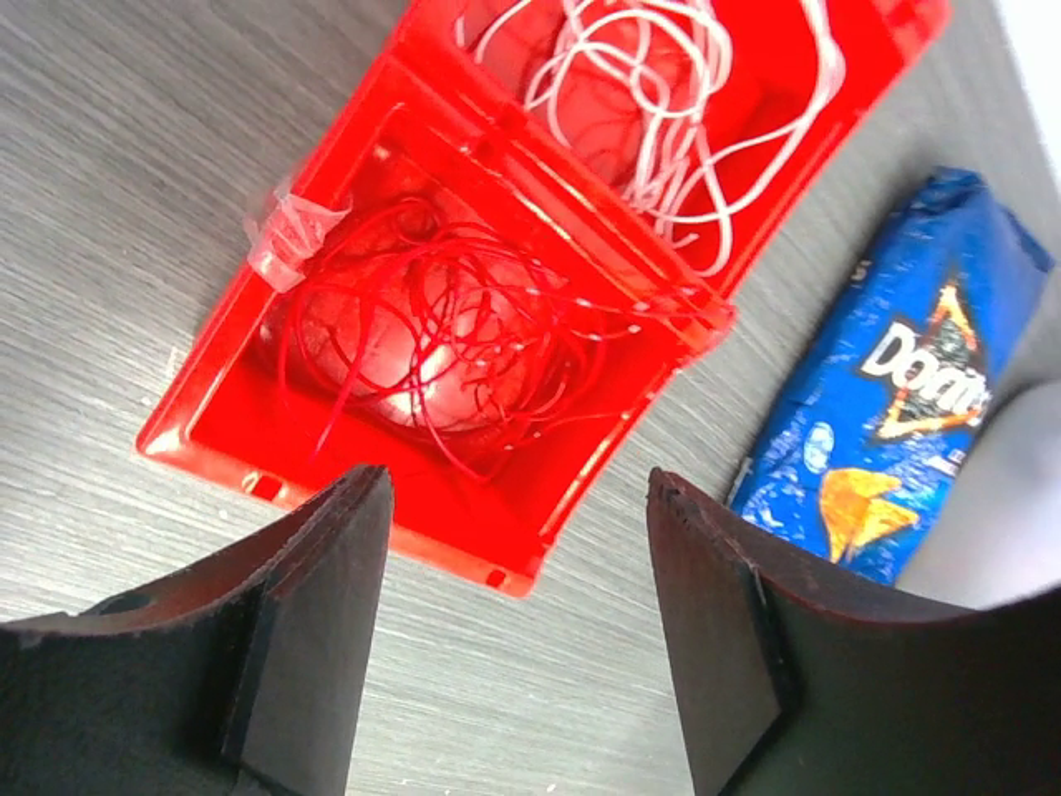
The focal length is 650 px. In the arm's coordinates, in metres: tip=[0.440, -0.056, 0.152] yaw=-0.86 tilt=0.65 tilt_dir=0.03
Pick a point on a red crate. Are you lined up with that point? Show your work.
Red crate: pixel (433, 125)
Going straight down, the gripper lands at: (376, 332)
Error right in the image ≈ 0.001 m
Error up in the image ≈ 0.075 m
Image right, in the arm's axes = (cos(yaw), sin(yaw)) = (cos(-0.86), sin(-0.86)) = (0.652, -0.758)
Image up, in the arm's axes = (-sin(yaw), cos(yaw)) = (0.758, 0.652)
Move = error right × image right + error up × image up = 0.001 × (0.652, -0.758) + 0.075 × (0.758, 0.652) = (0.058, 0.048) m
Target = tip + move = (0.440, -0.056) + (0.058, 0.048) = (0.498, -0.008) m
Distance to move = √(0.058² + 0.048²) = 0.075 m
Lined up (within 0.02 m)? 0.075 ≥ 0.02, so no
